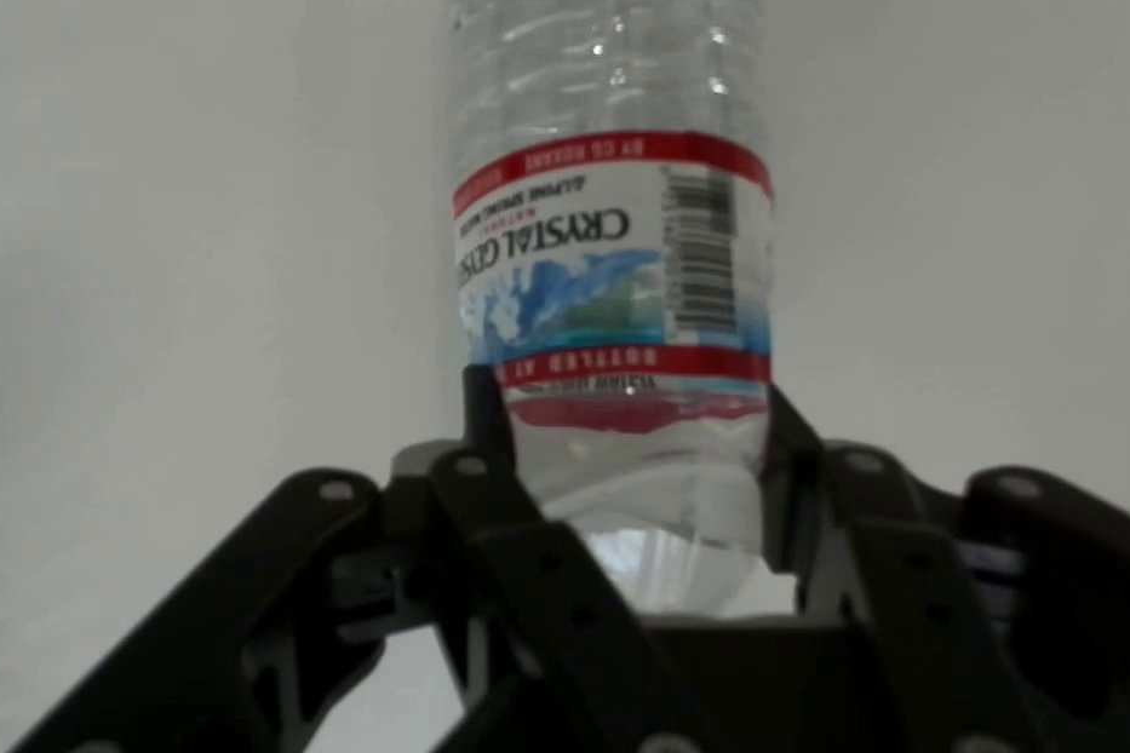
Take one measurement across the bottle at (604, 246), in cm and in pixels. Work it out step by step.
True span ≈ 6.1 cm
Edge pixels: (455, 249), (770, 244)
Apparent span = √((770 - 455)² + (249 - 244)²) = 315 px
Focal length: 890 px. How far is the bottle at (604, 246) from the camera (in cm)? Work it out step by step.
Depth = focal length · true span / apparent span = 890 · 6.1 / 315 = 17.2 cm
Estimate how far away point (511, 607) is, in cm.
9.0
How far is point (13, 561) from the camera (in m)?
0.19
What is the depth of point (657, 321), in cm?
15.7
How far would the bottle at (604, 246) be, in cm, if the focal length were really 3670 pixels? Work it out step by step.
Depth = focal length · true span / apparent span = 3670 · 6.1 / 315 = 71.1 cm
